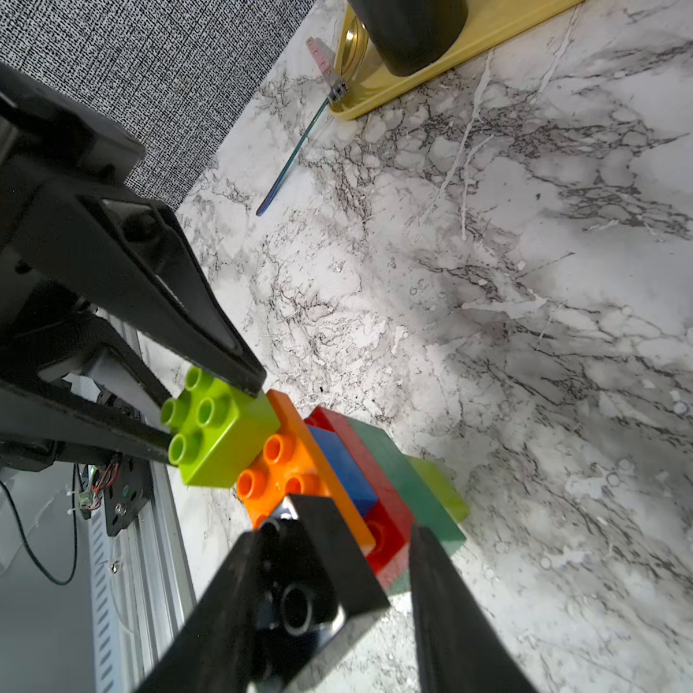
### Is the tool tip closer to the lime square brick seen at [222, 424] or the yellow tray seen at [380, 90]? Answer in a sentence.
Out of the lime square brick seen at [222, 424] and the yellow tray seen at [380, 90], the TCP is closer to the lime square brick.

### Work out how far left or right the orange brick seen at [291, 468] is from the claw. Answer in a sentence.
The side offset from the fingertips to the orange brick seen at [291, 468] works out to 15 millimeters left.

### How far is it, along the gripper's heading, from the fingertips to the orange brick seen at [291, 468]? Answer in a sentence.
Projected onto the approach axis, the distance from the fingertips to the orange brick seen at [291, 468] comes to 35 millimeters.

